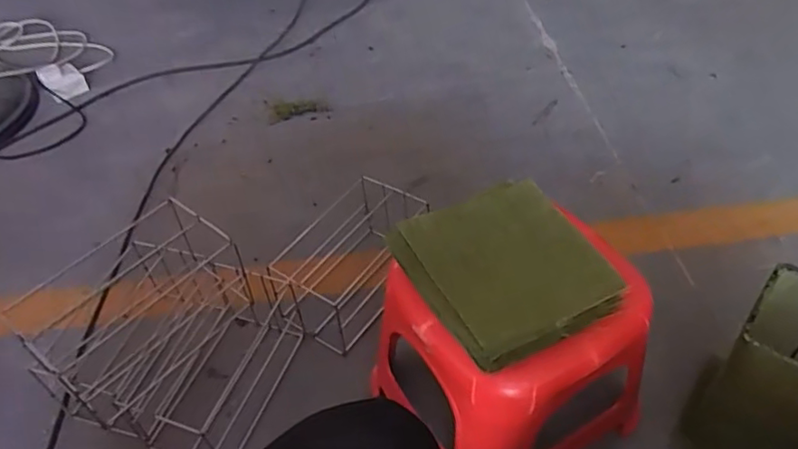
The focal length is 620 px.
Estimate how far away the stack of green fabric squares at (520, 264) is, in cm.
68.6
